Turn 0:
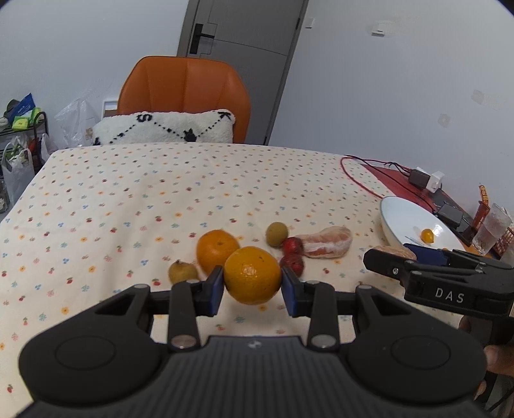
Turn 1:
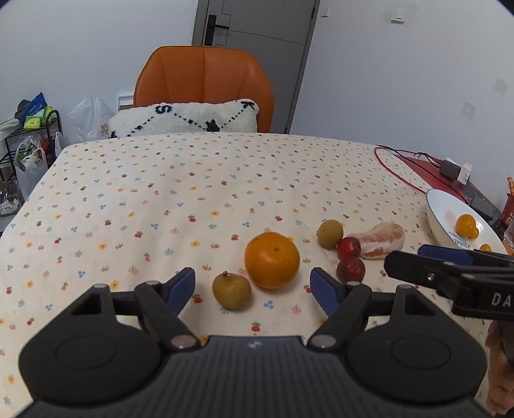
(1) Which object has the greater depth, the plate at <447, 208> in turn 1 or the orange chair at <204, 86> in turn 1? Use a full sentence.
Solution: Comparing how far the plate at <447, 208> in turn 1 and the orange chair at <204, 86> in turn 1 are from the camera, the farther is the orange chair.
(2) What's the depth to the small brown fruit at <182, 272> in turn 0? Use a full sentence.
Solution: From the lens, the small brown fruit at <182, 272> in turn 0 is about 183 mm away.
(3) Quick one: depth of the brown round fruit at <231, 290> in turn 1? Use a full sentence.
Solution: Seen from the camera, the brown round fruit at <231, 290> in turn 1 lies at a depth of 150 mm.
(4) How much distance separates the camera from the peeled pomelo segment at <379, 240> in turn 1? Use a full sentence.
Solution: Measured from the camera, the peeled pomelo segment at <379, 240> in turn 1 is 222 mm away.
